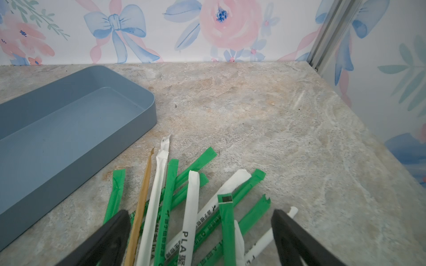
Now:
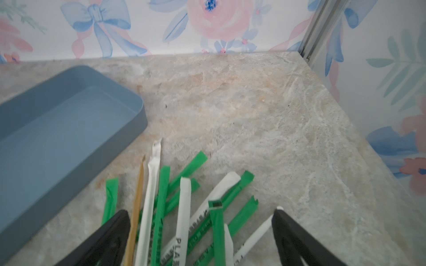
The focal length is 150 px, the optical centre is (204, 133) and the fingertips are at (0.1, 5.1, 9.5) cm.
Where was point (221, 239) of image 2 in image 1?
[231, 236]
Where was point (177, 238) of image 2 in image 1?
[184, 231]
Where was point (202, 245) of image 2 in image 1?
[210, 243]
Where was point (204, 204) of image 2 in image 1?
[212, 200]
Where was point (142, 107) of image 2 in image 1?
[153, 103]
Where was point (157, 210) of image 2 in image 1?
[163, 202]
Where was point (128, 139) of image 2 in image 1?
[137, 134]
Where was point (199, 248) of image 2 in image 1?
[207, 245]
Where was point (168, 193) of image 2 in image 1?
[175, 187]
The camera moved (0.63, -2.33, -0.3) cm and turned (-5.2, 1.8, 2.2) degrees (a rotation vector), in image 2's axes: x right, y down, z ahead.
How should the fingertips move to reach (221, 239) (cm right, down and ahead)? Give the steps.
Match in image 1: (231, 236)
Lens distortion: small
Without the rotation = (231, 236) rotated by (5.2, -1.8, -2.2) degrees = (228, 216)
Parallax in y = 216 - 239 = -23 px
Pixels from centre = 216 - 133 = 83 px
Depth = (focal length * move down - pixels from centre * move ahead) / parallax = (150 * (-2.33) - 83 * (-0.3)) / (-23) = (-349.5 - (-24.9)) / (-23) = -324.6 / (-23) = 14.1 cm
Right of the camera: about 1.6 cm
Down from the camera: about 9.4 cm
From the fingertips = (right, down, depth) - fingertips = (1.6, 9.4, 14.1) - (0.1, 5.1, 9.5) = (1.5, 4.3, 4.6) cm
Is that point where the fingertips would close? no
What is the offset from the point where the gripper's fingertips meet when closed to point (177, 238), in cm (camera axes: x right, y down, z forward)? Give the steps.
Match in image 1: (184, 231)
Lens distortion: small
Without the rotation = (184, 231) rotated by (5.2, -1.8, -2.2) degrees = (184, 214)
Parallax in y = 214 - 238 = -24 px
Pixels from centre = 214 - 133 = 81 px
Depth = (focal length * move down - pixels from centre * move ahead) / parallax = (150 * (-2.33) - 81 * (-0.3)) / (-24) = (-349.5 - (-24.3)) / (-24) = -325.2 / (-24) = 13.5 cm
Right of the camera: about -2.4 cm
Down from the camera: about 8.9 cm
From the fingertips = (right, down, depth) - fingertips = (-2.4, 8.9, 13.5) - (0.1, 5.1, 9.5) = (-2.5, 3.8, 4.0) cm
Is that point where the fingertips would close? no
